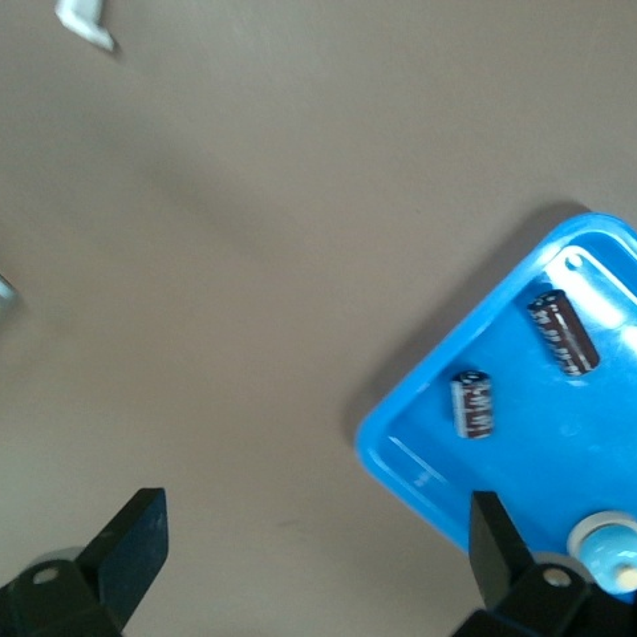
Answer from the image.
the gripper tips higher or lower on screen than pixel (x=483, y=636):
higher
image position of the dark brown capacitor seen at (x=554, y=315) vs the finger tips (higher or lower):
higher
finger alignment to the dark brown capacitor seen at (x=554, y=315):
right: 15.6 cm, up: 5.1 cm
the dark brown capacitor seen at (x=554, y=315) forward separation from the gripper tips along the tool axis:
20.9 cm
